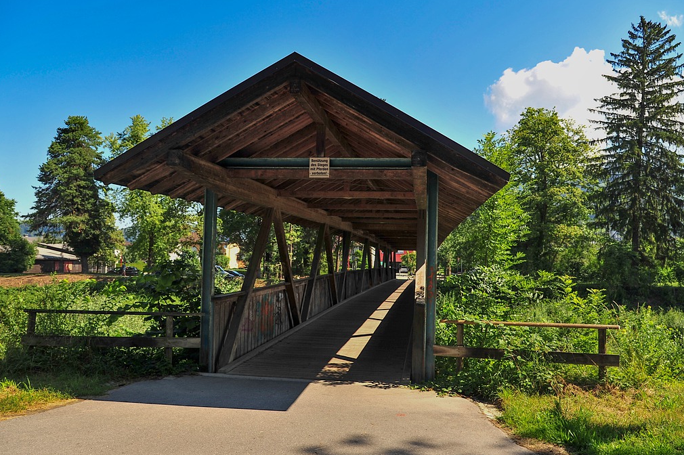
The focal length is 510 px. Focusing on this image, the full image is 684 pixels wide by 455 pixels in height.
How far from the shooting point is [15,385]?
232 inches

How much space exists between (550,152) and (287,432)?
94.5 ft

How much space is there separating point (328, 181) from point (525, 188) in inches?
925

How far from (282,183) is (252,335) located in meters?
2.78

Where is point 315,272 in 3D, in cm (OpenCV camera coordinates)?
(-68, 118, 1328)

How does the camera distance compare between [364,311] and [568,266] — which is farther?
[568,266]

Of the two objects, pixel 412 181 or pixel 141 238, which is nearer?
pixel 412 181

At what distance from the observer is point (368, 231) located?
20.6m

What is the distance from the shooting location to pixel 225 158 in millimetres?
7246

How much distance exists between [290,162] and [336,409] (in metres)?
3.23

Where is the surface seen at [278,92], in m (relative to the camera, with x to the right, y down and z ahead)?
(-0.81, -1.71, 6.41)

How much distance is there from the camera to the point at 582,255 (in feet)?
98.5

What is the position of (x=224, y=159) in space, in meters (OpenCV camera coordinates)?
(-1.67, -0.97, 7.22)

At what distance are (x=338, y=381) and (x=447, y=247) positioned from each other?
71.8ft

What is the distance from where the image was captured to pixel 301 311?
1254cm

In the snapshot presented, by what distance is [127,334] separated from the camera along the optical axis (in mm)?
10504

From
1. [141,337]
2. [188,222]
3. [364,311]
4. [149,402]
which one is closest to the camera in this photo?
[149,402]

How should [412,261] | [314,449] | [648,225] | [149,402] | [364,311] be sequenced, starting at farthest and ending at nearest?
[412,261] → [648,225] → [364,311] → [149,402] → [314,449]

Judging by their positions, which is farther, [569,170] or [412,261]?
[412,261]

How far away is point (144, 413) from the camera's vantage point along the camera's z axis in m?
5.20

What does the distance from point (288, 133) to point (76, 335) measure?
4358 millimetres

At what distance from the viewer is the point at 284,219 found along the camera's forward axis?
11.5m

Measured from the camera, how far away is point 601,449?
4.09 m
